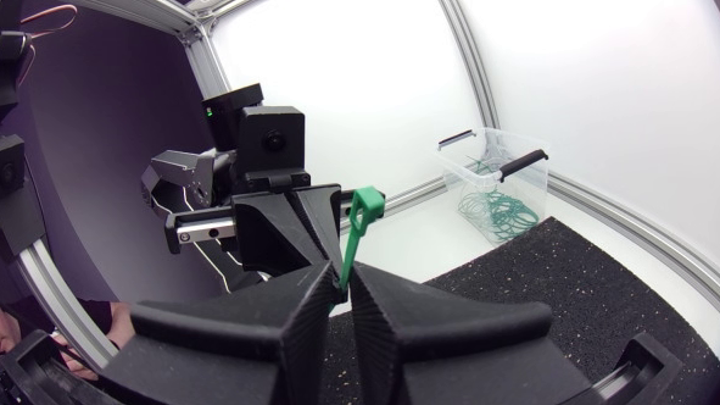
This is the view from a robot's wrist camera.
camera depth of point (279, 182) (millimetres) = 180
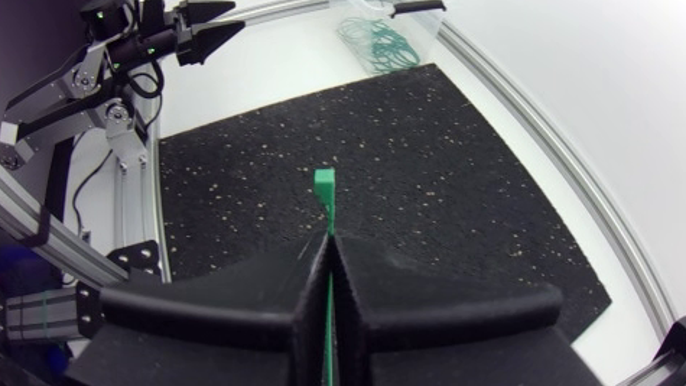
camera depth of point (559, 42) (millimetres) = 460
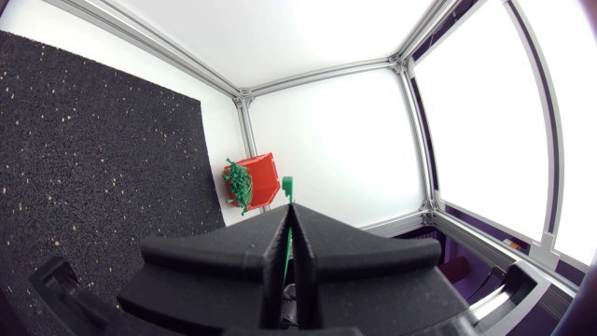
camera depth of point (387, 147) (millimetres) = 855
